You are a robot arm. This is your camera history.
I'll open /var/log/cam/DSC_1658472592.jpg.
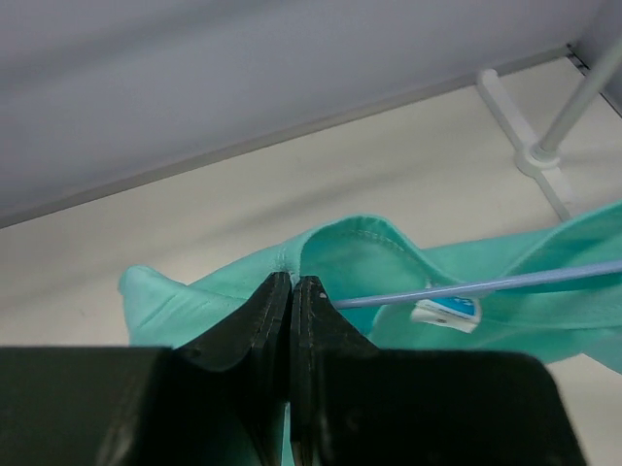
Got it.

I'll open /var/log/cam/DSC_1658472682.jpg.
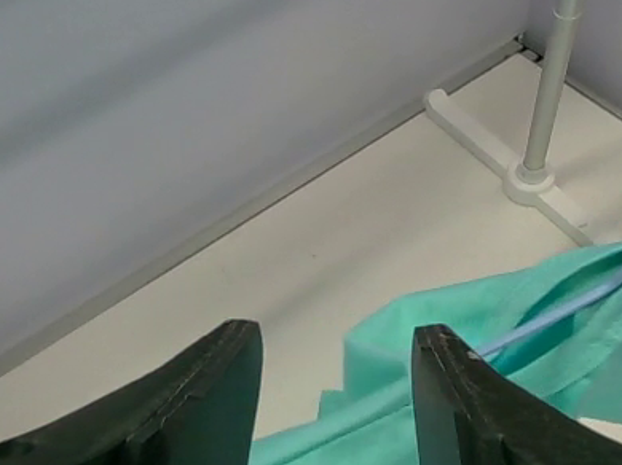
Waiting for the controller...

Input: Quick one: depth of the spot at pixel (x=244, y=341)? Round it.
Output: 13 cm
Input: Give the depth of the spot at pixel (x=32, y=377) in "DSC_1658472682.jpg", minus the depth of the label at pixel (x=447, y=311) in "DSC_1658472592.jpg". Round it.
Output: 53 cm
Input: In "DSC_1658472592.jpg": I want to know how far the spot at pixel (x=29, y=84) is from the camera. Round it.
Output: 48 cm
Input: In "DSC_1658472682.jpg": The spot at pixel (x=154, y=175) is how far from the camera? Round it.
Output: 69 cm
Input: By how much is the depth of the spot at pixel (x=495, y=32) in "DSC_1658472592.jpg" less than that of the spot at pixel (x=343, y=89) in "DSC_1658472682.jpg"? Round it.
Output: 15 cm
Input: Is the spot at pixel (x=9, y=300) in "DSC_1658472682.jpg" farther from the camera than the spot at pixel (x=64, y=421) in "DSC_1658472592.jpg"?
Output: yes
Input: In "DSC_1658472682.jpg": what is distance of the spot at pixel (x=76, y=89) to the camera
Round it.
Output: 58 cm
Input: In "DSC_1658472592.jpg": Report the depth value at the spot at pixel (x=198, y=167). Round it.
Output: 66 cm
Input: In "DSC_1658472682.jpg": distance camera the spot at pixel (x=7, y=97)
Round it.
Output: 55 cm
